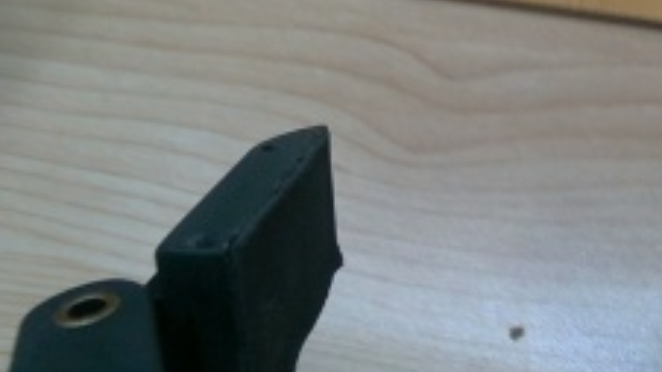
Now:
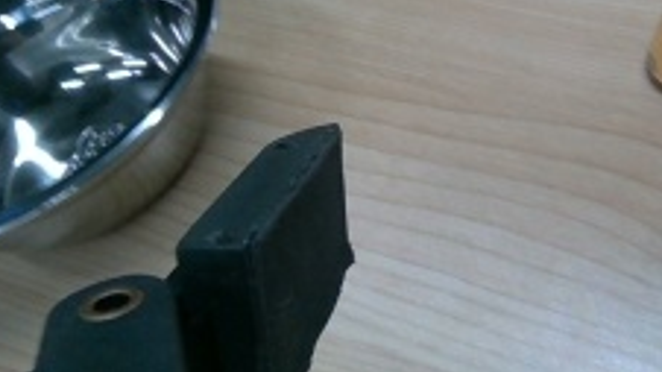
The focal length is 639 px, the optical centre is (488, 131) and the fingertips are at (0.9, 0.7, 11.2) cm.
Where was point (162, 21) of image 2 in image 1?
out of view
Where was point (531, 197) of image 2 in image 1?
[245, 99]
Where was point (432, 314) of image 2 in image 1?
[123, 221]
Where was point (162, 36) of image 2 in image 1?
out of view
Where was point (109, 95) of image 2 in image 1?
out of view
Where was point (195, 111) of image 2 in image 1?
out of view
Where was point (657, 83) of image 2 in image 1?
out of view
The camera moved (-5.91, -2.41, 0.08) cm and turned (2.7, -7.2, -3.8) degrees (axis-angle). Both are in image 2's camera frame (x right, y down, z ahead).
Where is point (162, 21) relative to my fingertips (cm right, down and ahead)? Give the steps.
In image 1: out of view, so can't triangulate
Estimated depth ≈ 23.9 cm
Right of the camera = (x - centre x) * depth / focal length = (162 - 488) * 23.9 / 639 = -12.2 cm
Down from the camera = (y - centre y) * depth / focal length = (21 - 131) * 23.9 / 639 = -4.1 cm
From the fingertips = (right, down, depth) - fingertips = (-12.2, -4.1, 23.9) - (0.9, 0.7, 11.2) = (-13.1, -4.8, 12.7) cm
Is that point where the fingertips would close? no
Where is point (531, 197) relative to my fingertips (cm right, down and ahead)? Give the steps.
In image 1: (245, 99)
Lens distortion: small
Without the rotation = (245, 99) rotated by (-2.7, 7.2, 3.8) degrees = (335, 117)
Shift in x = 335 - 531 = -196 px
Pixels from centre = 335 - 488 = -153 px
Depth = (focal length * move right - pixels from centre * move ahead) / shift = (639 * (-5.91) - (-153) * 0.08) / (-196) = (-3776.49 - (-12.24)) / (-196) = -3764.25 / (-196) = 19.2 cm
Right of the camera = (x - centre x) * depth / focal length = (531 - 488) * 19.2 / 639 = 1.3 cm
Down from the camera = (y - centre y) * depth / focal length = (197 - 131) * 19.2 / 639 = 2.0 cm
From the fingertips = (right, down, depth) - fingertips = (1.3, 2.0, 19.2) - (0.9, 0.7, 11.2) = (0.4, 1.3, 8.0) cm
Is that point where the fingertips would close? no
